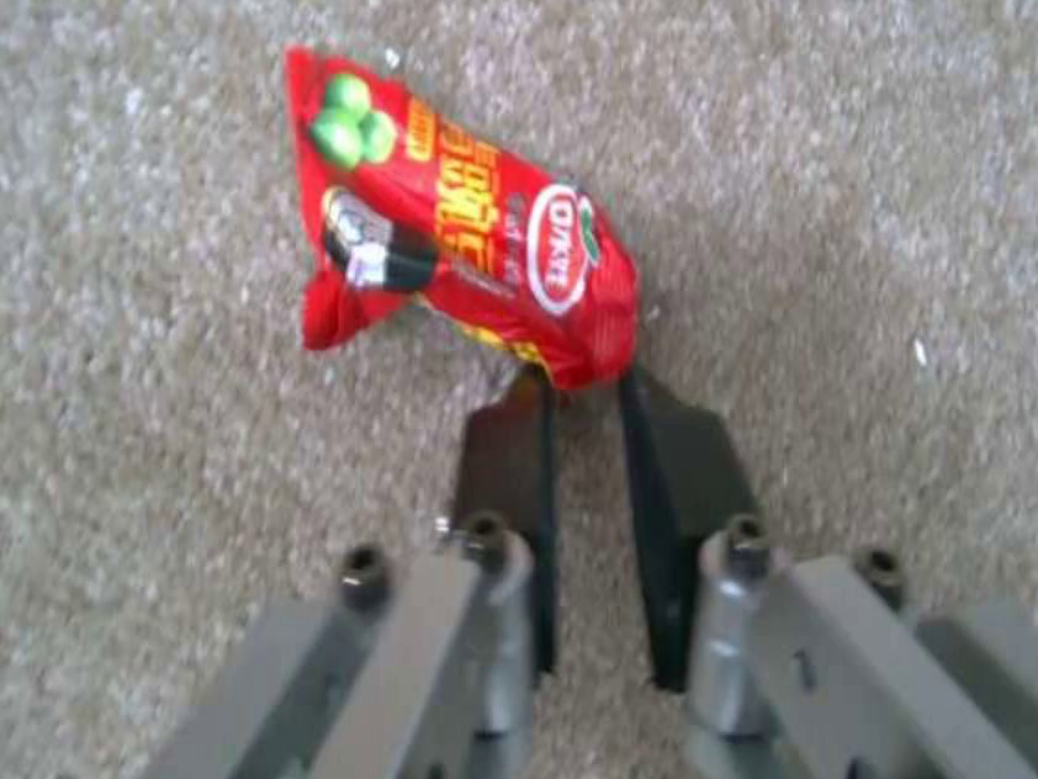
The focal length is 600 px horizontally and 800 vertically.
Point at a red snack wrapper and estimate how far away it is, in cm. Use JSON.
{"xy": [419, 210], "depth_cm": 10.2}
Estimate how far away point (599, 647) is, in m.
0.12
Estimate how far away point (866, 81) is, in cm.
12.7
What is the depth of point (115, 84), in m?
0.12
